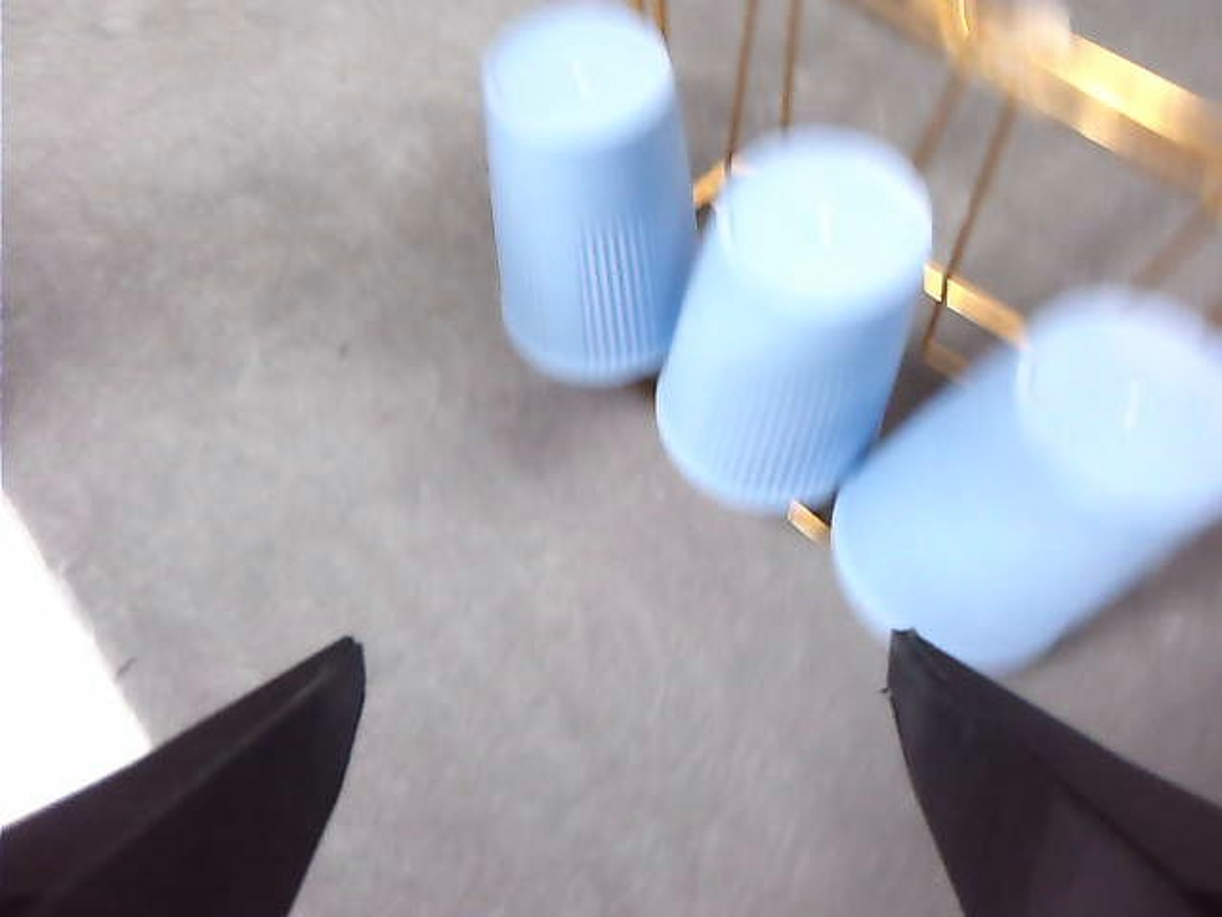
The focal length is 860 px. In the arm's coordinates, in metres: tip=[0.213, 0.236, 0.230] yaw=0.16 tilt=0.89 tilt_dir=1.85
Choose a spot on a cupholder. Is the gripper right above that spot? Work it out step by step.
Cupholder: at (1106, 86)
Where the gripper would land: (705, 828)
Error right in the image ≈ 0.108 m
Error up in the image ≈ 0.142 m
Image right, in the arm's axes = (cos(yaw), sin(yaw)) = (cos(0.16), sin(0.16)) = (0.987, 0.159)
Image up, in the arm's axes = (-sin(yaw), cos(yaw)) = (-0.159, 0.987)
Move = error right × image right + error up × image up = 0.108 × (0.987, 0.159) + 0.142 × (-0.159, 0.987) = (0.084, 0.157) m
Target = tip + move = (0.213, 0.236) + (0.084, 0.157) = (0.297, 0.393) m
Distance to move = √(0.084² + 0.157²) = 0.178 m
Lined up (within 0.02 m)? 0.178 ≥ 0.02, so no
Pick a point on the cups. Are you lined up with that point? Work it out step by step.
Cups: at (804, 316)
Where the gripper would land: (705, 828)
Error right in the image ≈ 0.037 m
Error up in the image ≈ 0.104 m
Image right, in the arm's axes = (cos(yaw), sin(yaw)) = (cos(0.16), sin(0.16)) = (0.987, 0.159)
Image up, in the arm's axes = (-sin(yaw), cos(yaw)) = (-0.159, 0.987)
Move = error right × image right + error up × image up = 0.037 × (0.987, 0.159) + 0.104 × (-0.159, 0.987) = (0.020, 0.109) m
Target = tip + move = (0.213, 0.236) + (0.020, 0.109) = (0.233, 0.345) m
Distance to move = √(0.020² + 0.109²) = 0.111 m
Lined up (within 0.02 m)? 0.111 ≥ 0.02, so no
